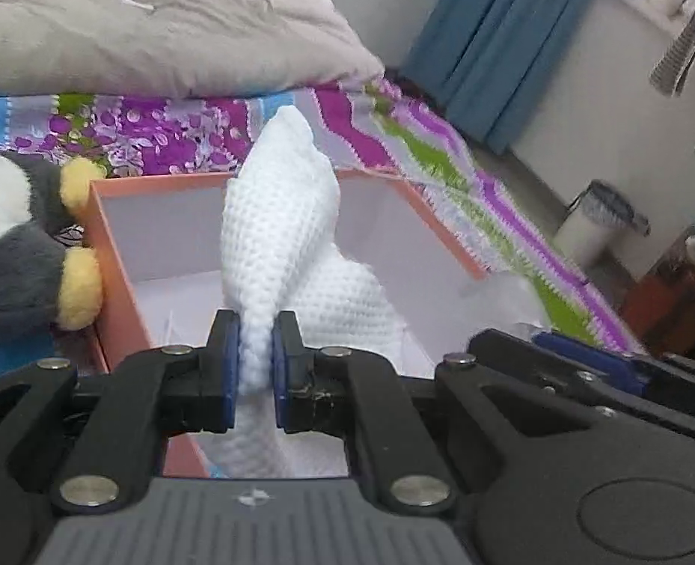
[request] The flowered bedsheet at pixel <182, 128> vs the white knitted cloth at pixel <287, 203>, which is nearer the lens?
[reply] I'd say the white knitted cloth.
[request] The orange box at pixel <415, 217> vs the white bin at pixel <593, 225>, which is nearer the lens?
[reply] I'd say the orange box.
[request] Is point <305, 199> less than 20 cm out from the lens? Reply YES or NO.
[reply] YES.
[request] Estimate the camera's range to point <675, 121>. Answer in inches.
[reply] Its depth is about 73.3 in.
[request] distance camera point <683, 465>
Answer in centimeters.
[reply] Roughly 6.6 cm.
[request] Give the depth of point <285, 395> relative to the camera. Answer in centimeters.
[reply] Roughly 10.6 cm from the viewpoint.
